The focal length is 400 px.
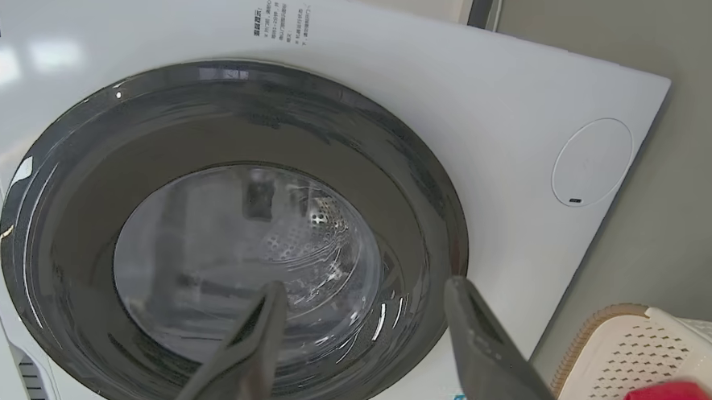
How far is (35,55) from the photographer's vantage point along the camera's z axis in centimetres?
31.3

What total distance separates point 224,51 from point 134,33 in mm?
70

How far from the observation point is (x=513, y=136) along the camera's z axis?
39.5cm

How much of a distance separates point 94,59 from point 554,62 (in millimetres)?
400

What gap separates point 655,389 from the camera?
36.9 cm

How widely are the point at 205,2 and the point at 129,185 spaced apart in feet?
0.542

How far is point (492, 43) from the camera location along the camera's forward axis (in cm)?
35.4

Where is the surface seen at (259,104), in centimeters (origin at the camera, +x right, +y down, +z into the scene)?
(-7.6, -7.5, 31.8)

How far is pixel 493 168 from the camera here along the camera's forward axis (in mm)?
407

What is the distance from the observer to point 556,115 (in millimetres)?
392

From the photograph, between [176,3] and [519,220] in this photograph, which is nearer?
[176,3]

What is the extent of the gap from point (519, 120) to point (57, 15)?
407 millimetres

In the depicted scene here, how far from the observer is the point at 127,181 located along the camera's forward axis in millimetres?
338

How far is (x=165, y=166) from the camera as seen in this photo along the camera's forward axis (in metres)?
0.337

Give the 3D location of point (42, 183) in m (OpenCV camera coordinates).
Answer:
(-0.261, -0.013, 0.324)

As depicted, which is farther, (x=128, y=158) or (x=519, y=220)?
(x=519, y=220)

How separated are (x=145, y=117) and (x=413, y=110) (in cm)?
22.6

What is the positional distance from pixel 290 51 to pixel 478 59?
0.549 feet

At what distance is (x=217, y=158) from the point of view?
34.3 centimetres

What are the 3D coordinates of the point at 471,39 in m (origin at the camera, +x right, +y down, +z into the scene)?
(0.102, -0.141, 0.351)
